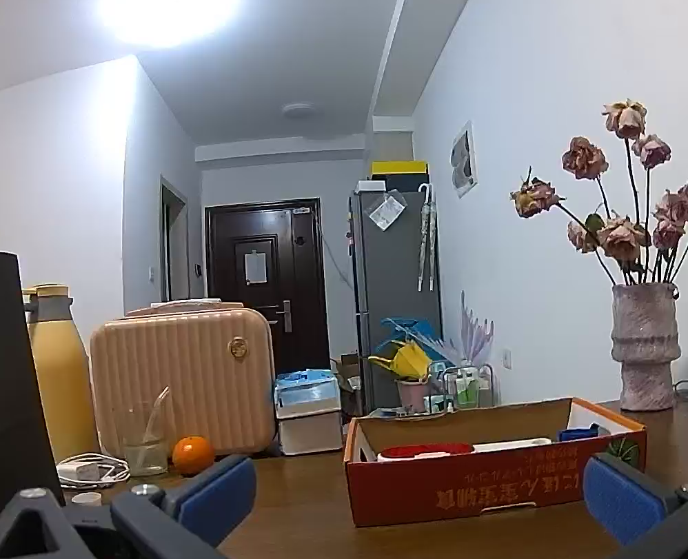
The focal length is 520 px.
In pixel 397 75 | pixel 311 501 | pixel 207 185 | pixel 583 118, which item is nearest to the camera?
pixel 311 501

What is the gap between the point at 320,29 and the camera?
9.839 ft

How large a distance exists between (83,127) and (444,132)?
229.2cm

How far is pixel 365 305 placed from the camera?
11.135 ft

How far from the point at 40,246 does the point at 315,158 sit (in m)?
2.985

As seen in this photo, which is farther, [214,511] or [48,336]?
[48,336]

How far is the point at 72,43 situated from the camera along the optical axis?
2.650m

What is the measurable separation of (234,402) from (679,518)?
756mm

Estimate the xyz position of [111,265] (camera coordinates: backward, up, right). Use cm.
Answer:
(-284.1, 10.7, -138.6)

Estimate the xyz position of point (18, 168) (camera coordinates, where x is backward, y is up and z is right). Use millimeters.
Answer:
(-2853, 771, -2169)

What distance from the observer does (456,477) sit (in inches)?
18.50

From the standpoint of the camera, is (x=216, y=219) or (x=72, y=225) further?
(x=216, y=219)

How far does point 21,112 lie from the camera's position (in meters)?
2.895

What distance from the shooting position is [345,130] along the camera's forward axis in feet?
15.669

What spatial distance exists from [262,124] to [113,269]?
2229 mm

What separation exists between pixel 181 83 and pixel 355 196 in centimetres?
158.5

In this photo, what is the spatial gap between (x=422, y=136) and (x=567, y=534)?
3593mm

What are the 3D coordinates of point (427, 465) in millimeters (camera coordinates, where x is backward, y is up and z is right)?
(-472, -180, 78)

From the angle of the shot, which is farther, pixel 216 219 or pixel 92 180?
pixel 216 219

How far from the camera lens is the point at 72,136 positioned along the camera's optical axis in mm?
2897

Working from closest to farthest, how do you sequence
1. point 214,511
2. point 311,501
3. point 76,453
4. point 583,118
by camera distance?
point 214,511 < point 311,501 < point 76,453 < point 583,118

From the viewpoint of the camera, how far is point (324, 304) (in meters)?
5.133

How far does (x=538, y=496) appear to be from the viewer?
0.465 m
